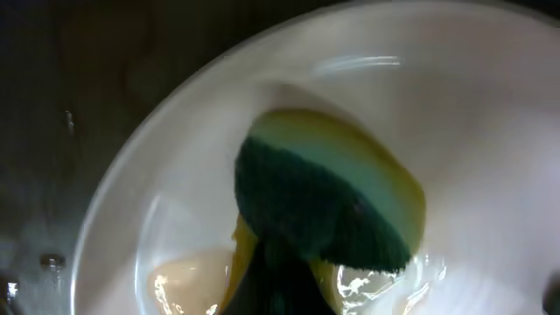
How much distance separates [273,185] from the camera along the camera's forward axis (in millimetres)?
88

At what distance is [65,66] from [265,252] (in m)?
0.078

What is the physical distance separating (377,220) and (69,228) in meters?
0.104

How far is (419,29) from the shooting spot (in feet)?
0.275

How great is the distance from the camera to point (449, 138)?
9.7 centimetres

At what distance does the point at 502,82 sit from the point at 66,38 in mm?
132

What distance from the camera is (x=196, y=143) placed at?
0.089 meters

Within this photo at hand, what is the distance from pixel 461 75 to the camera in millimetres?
90

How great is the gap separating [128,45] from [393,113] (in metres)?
0.083

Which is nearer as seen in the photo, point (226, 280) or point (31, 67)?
point (31, 67)

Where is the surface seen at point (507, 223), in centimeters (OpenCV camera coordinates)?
(8.7, 2.5, 10.8)

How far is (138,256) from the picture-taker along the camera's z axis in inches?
3.81

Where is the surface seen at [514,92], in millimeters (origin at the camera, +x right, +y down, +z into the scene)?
(77, -22, 93)

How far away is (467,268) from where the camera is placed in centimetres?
11.3

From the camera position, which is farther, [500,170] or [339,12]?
[500,170]

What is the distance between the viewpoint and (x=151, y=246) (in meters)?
0.097

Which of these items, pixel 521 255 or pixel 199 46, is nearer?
pixel 199 46
